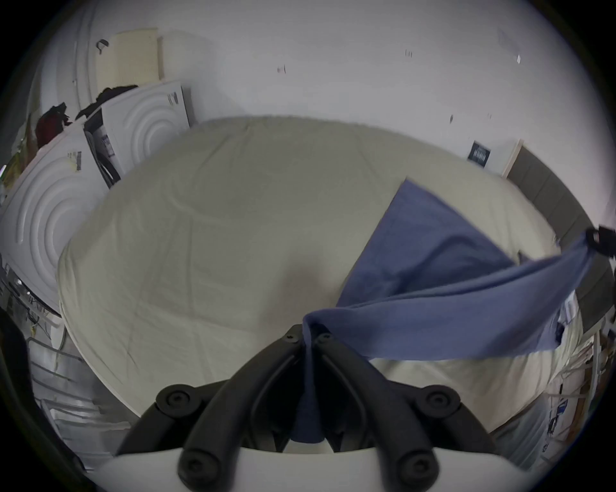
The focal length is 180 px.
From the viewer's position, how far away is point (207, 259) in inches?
9.26

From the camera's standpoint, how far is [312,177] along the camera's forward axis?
36.7cm

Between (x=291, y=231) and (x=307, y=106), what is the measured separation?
919mm

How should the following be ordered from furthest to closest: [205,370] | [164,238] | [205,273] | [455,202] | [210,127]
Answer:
[210,127]
[455,202]
[164,238]
[205,273]
[205,370]

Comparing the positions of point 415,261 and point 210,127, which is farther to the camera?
point 210,127

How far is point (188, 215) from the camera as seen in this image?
28.8cm

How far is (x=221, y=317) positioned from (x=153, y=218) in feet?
0.890

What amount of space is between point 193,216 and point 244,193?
10.5 cm

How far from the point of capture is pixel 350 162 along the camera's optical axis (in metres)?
0.425

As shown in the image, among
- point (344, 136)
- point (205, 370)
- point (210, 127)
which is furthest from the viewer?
point (210, 127)

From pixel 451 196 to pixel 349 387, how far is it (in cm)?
52.7

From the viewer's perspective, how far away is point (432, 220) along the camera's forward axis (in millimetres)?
283

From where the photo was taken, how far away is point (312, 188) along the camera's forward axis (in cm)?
34.1

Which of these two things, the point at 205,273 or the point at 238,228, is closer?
the point at 205,273

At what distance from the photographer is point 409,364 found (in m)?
0.161

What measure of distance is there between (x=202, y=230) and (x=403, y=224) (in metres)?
0.336

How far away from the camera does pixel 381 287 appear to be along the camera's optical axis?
204 millimetres

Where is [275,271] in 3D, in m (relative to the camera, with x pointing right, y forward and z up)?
(-0.042, 0.231, -0.032)

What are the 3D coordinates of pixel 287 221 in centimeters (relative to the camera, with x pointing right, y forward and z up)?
(-3.2, 28.4, 3.9)

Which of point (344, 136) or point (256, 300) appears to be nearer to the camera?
point (256, 300)

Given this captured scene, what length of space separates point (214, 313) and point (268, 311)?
0.220ft

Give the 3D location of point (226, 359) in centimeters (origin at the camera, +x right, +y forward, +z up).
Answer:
(-8.9, 16.1, -12.3)

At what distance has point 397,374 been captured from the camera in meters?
0.154
